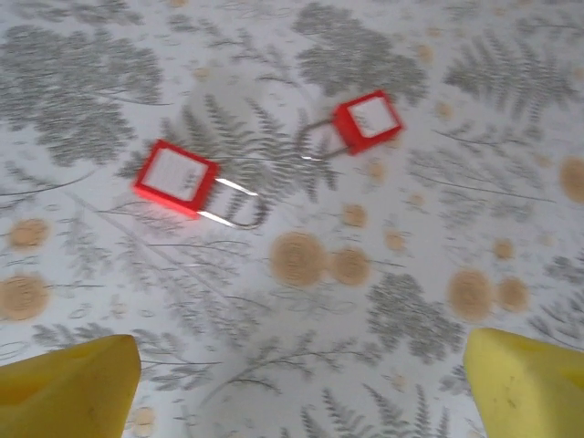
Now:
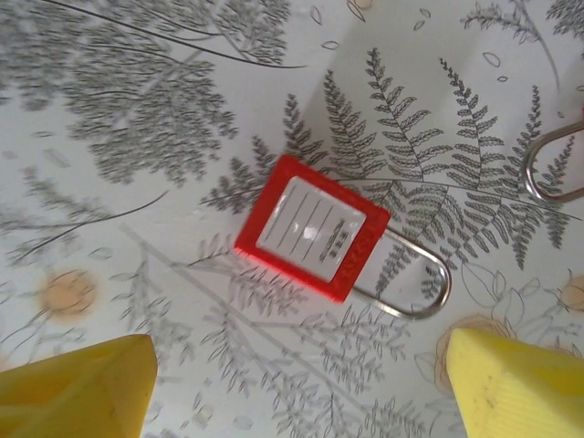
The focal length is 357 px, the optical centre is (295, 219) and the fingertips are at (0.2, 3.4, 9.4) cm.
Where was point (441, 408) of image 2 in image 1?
[280, 295]
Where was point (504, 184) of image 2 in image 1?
[293, 157]
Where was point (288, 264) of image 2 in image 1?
[161, 192]
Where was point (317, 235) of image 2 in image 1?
[177, 177]
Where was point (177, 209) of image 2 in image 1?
[100, 180]
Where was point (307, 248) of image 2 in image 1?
[172, 184]
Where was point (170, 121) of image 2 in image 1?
[97, 133]
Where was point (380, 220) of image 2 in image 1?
[216, 168]
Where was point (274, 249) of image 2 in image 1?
[153, 185]
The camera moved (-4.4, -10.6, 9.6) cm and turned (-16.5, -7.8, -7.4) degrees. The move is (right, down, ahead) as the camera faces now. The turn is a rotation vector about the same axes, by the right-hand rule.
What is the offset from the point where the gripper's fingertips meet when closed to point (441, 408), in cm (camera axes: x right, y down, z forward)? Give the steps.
In image 1: (280, 295)
Lens distortion: small
Without the rotation = (280, 295) rotated by (16.5, 7.8, 7.4) degrees = (326, 192)
Parallax in y = 192 - 408 = -216 px
Pixels from centre = 192 - 219 = -27 px
Depth = (focal length * move down - pixels from centre * move ahead) / parallax = (357 * (-10.6) - (-27) * 9.6) / (-216) = (-3784.2 - (-259.2)) / (-216) = -3525 / (-216) = 16.3 cm
Right of the camera ≈ 6.8 cm
Down from the camera ≈ 8.7 cm
From the fingertips = (right, down, depth) - fingertips = (6.8, 8.7, 16.3) - (0.2, 3.4, 9.4) = (6.6, 5.3, 6.9) cm
Is that point where the fingertips would close? no
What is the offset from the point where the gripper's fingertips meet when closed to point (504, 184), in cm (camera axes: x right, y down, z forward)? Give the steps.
In image 1: (293, 157)
Lens distortion: small
Without the rotation = (293, 157) rotated by (16.5, 7.8, 7.4) degrees = (360, 45)
Parallax in x = 360 - 504 = -144 px
Pixels from centre = 360 - 295 = 65 px
Depth = (focal length * move right - pixels from centre * move ahead) / parallax = (357 * (-4.4) - 65 * 9.6) / (-144) = (-1570.8 - 624) / (-144) = -2194.8 / (-144) = 15.2 cm
Right of the camera = (x - centre x) * depth / focal length = (504 - 295) * 15.2 / 357 = 8.9 cm
Down from the camera = (y - centre y) * depth / focal length = (184 - 219) * 15.2 / 357 = -1.5 cm
From the fingertips = (right, down, depth) - fingertips = (8.9, -1.5, 15.2) - (0.2, 3.4, 9.4) = (8.7, -4.9, 5.8) cm
Is that point where the fingertips would close? no
